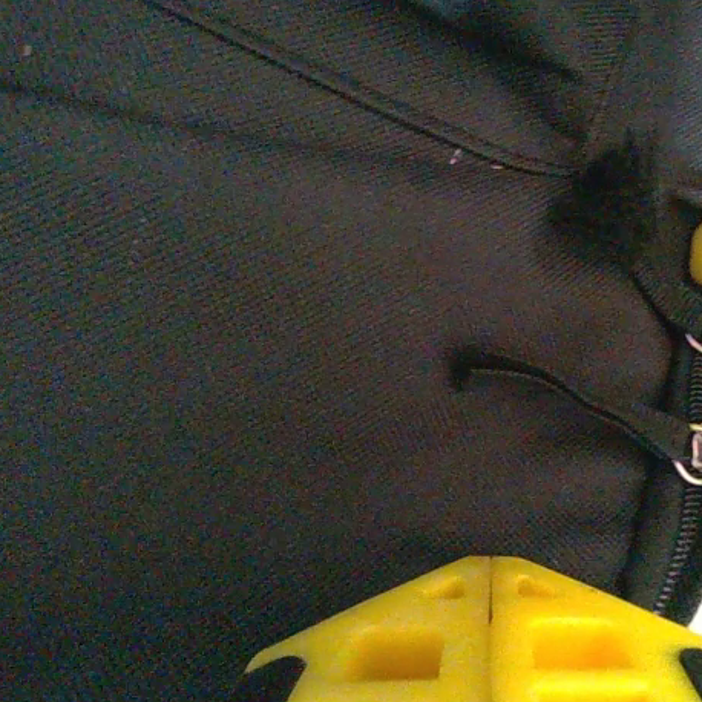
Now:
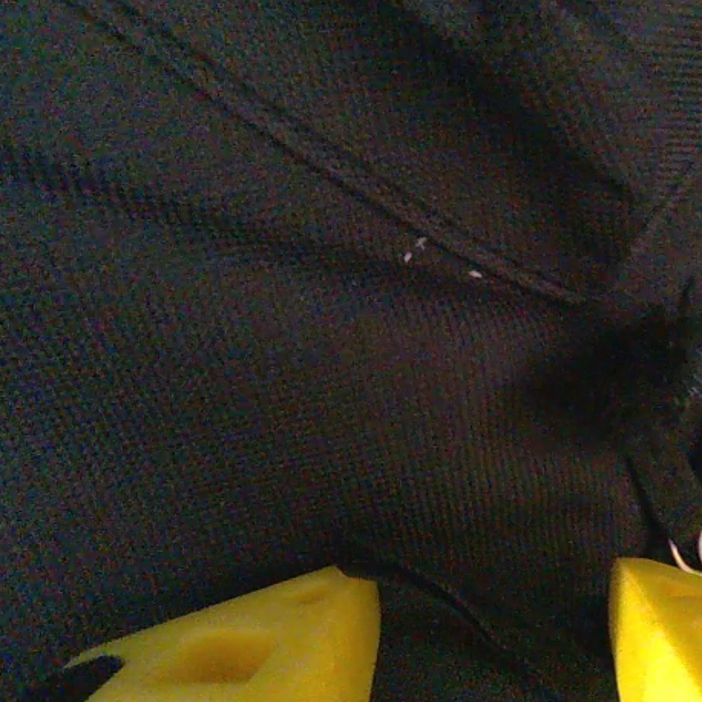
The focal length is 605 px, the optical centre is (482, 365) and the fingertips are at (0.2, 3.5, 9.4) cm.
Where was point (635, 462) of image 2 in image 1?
[643, 283]
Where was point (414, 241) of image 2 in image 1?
[454, 151]
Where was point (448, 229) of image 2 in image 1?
[471, 139]
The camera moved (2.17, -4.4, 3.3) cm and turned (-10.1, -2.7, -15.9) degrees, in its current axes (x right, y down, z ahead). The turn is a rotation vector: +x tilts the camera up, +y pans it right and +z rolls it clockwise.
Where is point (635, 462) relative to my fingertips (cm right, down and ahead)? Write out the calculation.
Same point in image 1: (643, 283)
Lens distortion: small
Corrected for the turn = (643, 283) rotated by (10.1, 2.7, 15.9) degrees = (712, 225)
Parallax in y = 225 - 462 = -237 px
Pixels from centre = 225 - 365 = -140 px
Depth = (focal length * move down - pixels from centre * move ahead) / parallax = (605 * (-4.4) - (-140) * 3.3) / (-237) = (-2662 - (-462)) / (-237) = -2200 / (-237) = 9.3 cm
Right of the camera = (x - centre x) * depth / focal length = (635 - 482) * 9.3 / 605 = 2.4 cm
Down from the camera = (y - centre y) * depth / focal length = (462 - 365) * 9.3 / 605 = 1.5 cm
From the fingertips = (right, down, depth) - fingertips = (2.4, 1.5, 9.3) - (0.2, 3.5, 9.4) = (2.2, -2.0, -0.1) cm
Between the fingers? maybe
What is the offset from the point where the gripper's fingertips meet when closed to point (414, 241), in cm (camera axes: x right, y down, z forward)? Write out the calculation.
Same point in image 1: (454, 151)
Lens distortion: small
Corrected for the turn = (454, 151) rotated by (10.1, 2.7, 15.9) degrees = (561, 27)
Parallax in y = 27 - 241 = -214 px
Pixels from centre = 27 - 365 = -338 px
Depth = (focal length * move down - pixels from centre * move ahead) / parallax = (605 * (-4.4) - (-338) * 3.3) / (-214) = (-2662 - (-1115.4)) / (-214) = -1546.6 / (-214) = 7.2 cm
Right of the camera = (x - centre x) * depth / focal length = (414 - 482) * 7.2 / 605 = -0.8 cm
Down from the camera = (y - centre y) * depth / focal length = (241 - 365) * 7.2 / 605 = -1.5 cm
From the fingertips = (right, down, depth) - fingertips = (-0.8, -1.5, 7.2) - (0.2, 3.5, 9.4) = (-1.0, -5.0, -2.2) cm
Between the fingers? no
